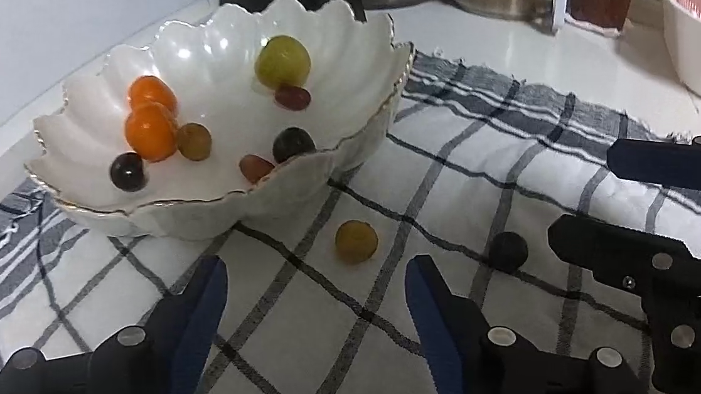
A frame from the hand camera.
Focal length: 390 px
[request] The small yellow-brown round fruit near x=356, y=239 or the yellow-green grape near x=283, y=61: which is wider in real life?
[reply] the yellow-green grape
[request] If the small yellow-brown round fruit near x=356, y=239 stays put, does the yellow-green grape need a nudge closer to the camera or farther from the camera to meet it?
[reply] closer
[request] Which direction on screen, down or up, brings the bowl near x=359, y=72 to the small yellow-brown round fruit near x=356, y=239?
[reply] down
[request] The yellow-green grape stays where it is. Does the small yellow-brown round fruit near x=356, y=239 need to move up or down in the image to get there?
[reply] up
